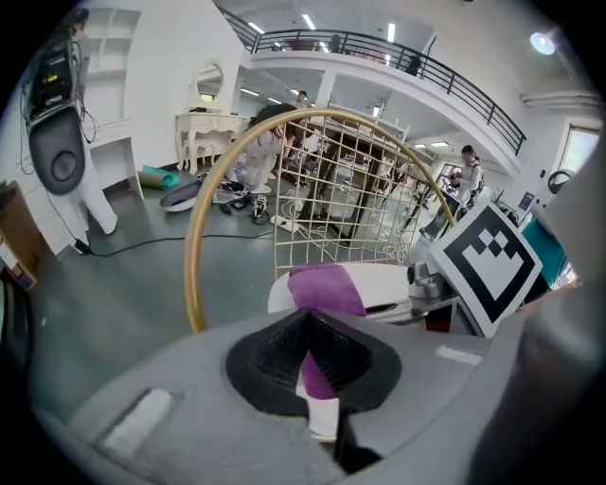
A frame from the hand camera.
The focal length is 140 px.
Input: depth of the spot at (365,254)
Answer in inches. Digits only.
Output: 42.8
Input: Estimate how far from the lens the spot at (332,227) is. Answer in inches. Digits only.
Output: 48.4
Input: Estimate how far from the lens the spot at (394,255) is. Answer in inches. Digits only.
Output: 46.7
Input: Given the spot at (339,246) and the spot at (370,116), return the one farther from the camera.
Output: spot at (370,116)
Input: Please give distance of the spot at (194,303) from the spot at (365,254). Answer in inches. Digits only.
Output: 45.6
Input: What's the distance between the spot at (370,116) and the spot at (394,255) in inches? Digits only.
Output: 129.1
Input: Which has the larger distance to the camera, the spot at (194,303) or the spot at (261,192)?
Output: spot at (261,192)
